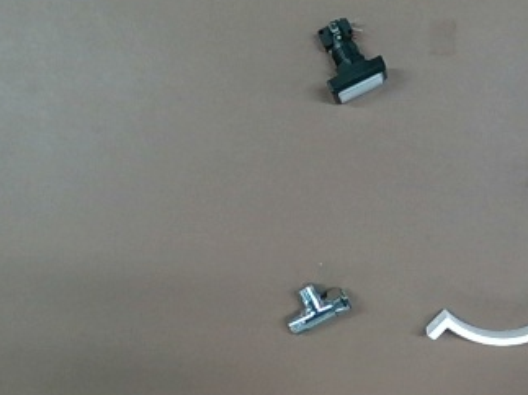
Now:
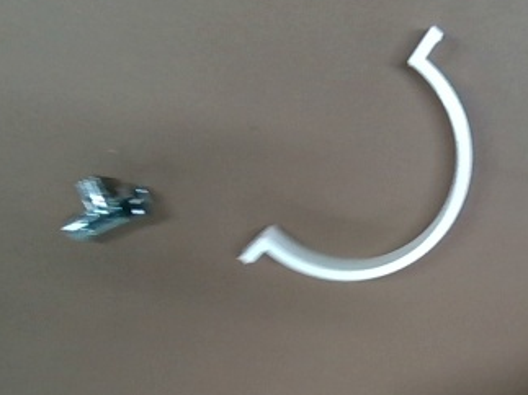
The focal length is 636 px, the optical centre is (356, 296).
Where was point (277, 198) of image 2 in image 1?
[448, 288]
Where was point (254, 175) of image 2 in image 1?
[430, 273]
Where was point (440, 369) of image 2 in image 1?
out of view
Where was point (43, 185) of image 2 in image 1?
[265, 293]
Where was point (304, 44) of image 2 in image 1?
[466, 177]
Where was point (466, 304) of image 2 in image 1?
out of view
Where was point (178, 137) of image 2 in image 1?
[373, 249]
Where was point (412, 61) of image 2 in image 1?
out of view
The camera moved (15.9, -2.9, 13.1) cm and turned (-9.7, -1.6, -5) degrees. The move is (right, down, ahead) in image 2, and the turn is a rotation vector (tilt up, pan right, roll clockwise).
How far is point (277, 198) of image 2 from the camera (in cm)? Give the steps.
Match in image 1: (448, 288)
Lens distortion: small
Corrected for the turn = (448, 288) rotated by (9.7, 1.6, 5) degrees = (473, 188)
Shift in x = 473 - 277 = 196 px
Pixels from centre = 473 - 356 = 117 px
Depth = (focal length × move right - pixels from centre × move ahead) / shift = (636 × 15.9 - 117 × 13.1) / 196 = (10112.4 - 1532.7) / 196 = 8579.7 / 196 = 43.8 cm
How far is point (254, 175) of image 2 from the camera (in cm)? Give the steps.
Match in image 1: (430, 273)
Lens distortion: small
Corrected for the turn = (430, 273) rotated by (9.7, 1.6, 5) degrees = (456, 171)
Shift in x = 456 - 254 = 202 px
Pixels from centre = 456 - 356 = 100 px
Depth = (focal length × move right - pixels from centre × move ahead) / shift = (636 × 15.9 - 100 × 13.1) / 202 = (10112.4 - 1310) / 202 = 8802.4 / 202 = 43.6 cm
